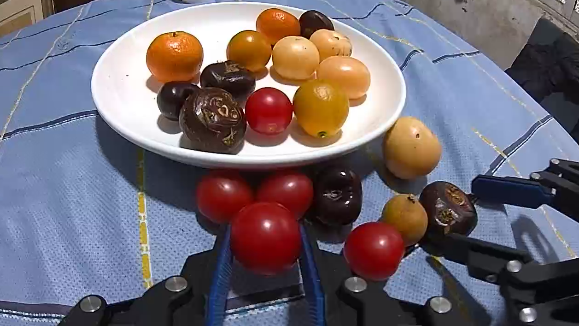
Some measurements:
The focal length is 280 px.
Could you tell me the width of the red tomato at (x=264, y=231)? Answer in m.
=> About 0.028 meters
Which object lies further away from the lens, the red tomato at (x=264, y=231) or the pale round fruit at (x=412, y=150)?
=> The pale round fruit
